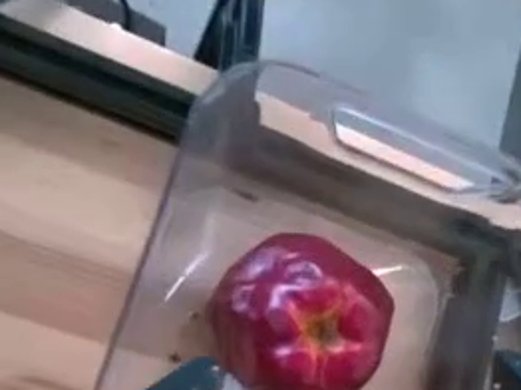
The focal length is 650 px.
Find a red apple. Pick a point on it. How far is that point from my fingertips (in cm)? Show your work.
Where the fingertips would meet: at (359, 380), depth ≈ 10.9 cm
Red apple: at (305, 317), depth ≈ 23.2 cm
Ahead = object depth - fingertip depth = 23.2 - 10.9 = 12.3 cm
Right of the fingertips ≈ -0.8 cm
Down from the fingertips ≈ -0.2 cm
Distance = √(ahead² + right² + down²) = √(12.3² + (-0.8)² + (-0.2)²) = 12.3 cm
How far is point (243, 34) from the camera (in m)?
0.276
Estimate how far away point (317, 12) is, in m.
1.285
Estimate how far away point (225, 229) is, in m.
0.314
